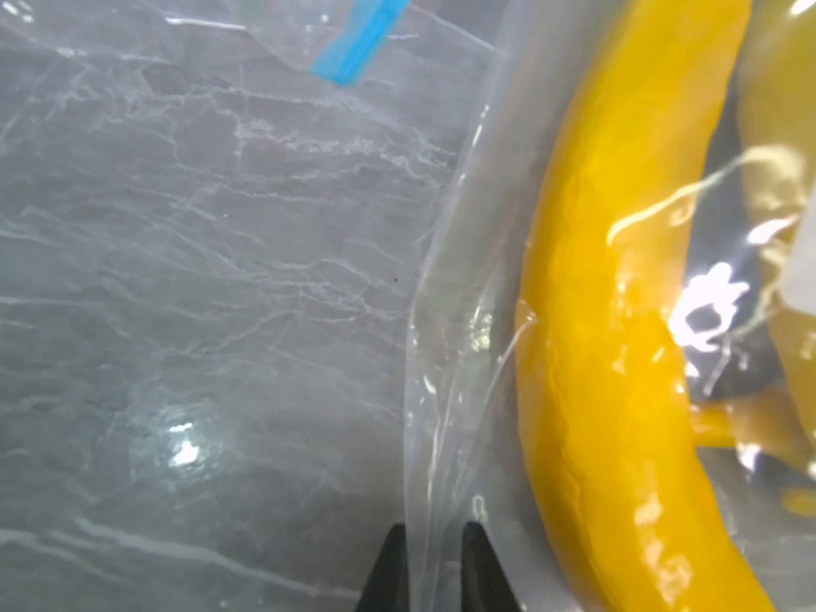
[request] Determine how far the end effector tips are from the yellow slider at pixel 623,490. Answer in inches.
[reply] About 1.6 in from the yellow slider at pixel 623,490.
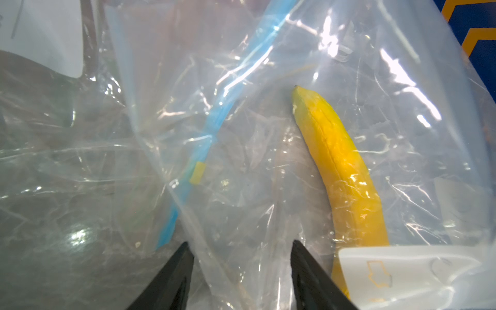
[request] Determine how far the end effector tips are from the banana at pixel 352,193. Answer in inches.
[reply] About 3.7 in from the banana at pixel 352,193.
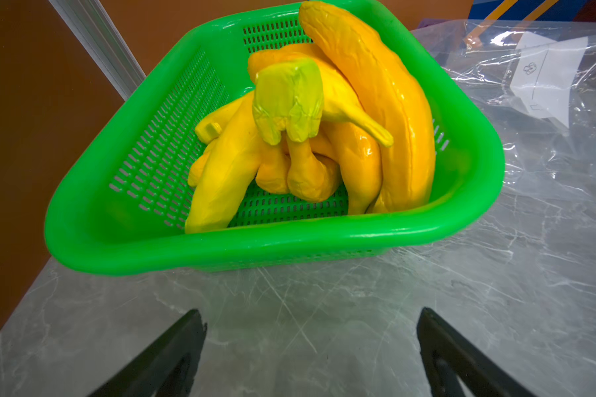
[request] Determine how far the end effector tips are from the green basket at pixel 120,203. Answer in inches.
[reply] About 5.9 in from the green basket at pixel 120,203.
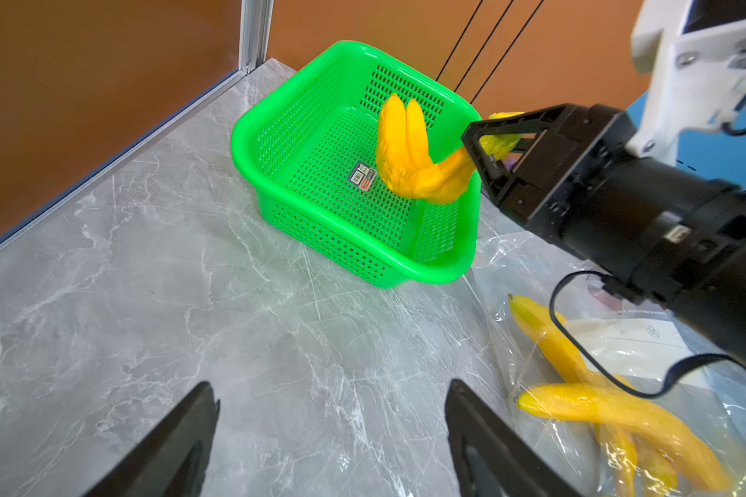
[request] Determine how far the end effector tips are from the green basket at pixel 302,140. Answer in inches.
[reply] About 14.8 in from the green basket at pixel 302,140.
